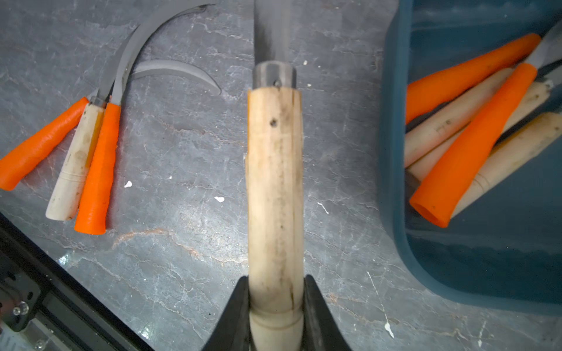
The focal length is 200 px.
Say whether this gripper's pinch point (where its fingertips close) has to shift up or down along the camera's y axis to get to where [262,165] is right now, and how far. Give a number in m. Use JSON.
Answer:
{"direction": "up", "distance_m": 0.054}

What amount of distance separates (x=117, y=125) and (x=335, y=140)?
0.832 feet

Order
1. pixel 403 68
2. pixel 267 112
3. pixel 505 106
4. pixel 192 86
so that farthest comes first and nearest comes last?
pixel 192 86 > pixel 505 106 > pixel 403 68 > pixel 267 112

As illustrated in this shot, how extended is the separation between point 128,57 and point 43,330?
0.336 meters

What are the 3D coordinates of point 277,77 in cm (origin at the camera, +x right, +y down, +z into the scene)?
(0.1, -3.1, 6.8)

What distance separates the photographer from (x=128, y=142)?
239mm

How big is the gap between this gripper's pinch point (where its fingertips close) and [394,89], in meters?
0.139

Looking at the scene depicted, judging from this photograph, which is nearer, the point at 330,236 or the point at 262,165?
the point at 262,165

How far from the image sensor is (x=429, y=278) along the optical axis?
0.133 meters

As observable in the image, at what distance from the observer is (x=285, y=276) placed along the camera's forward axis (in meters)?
0.071

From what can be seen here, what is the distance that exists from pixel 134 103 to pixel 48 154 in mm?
127

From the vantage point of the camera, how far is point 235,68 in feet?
0.730

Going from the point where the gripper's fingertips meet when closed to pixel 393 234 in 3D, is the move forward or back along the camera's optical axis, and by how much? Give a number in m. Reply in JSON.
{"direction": "forward", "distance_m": 0.041}

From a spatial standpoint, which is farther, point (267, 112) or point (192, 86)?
point (192, 86)

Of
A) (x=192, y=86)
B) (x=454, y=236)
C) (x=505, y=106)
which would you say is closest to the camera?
(x=505, y=106)

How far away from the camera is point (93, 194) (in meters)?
0.225

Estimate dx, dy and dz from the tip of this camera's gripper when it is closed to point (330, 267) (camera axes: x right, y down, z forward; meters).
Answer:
(0.058, 0.042, 0.116)

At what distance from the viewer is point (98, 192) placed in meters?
0.226

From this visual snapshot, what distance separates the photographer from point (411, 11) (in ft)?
0.435

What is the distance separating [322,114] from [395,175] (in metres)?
0.103

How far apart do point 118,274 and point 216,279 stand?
0.412 feet

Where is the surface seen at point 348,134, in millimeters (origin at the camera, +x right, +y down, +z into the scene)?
(76, -40, 208)

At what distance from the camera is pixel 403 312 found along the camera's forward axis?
203 millimetres

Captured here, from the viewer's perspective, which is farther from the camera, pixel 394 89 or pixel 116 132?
pixel 116 132

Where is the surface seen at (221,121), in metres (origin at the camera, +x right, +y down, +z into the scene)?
(-0.063, -0.057, 0.225)

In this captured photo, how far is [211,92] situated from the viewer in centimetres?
22.6

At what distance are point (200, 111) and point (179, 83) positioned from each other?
0.041 m
